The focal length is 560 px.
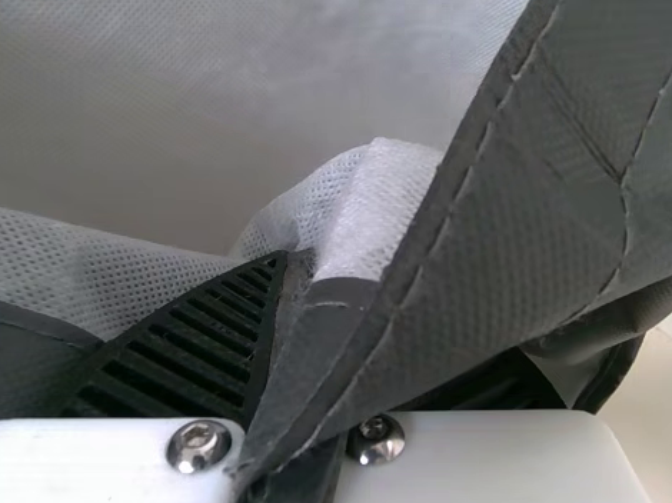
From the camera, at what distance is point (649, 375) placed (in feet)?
1.063

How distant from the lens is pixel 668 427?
30.6 centimetres

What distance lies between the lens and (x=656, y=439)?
304mm

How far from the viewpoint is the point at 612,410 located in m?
0.317

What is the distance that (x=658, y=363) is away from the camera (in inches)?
12.87
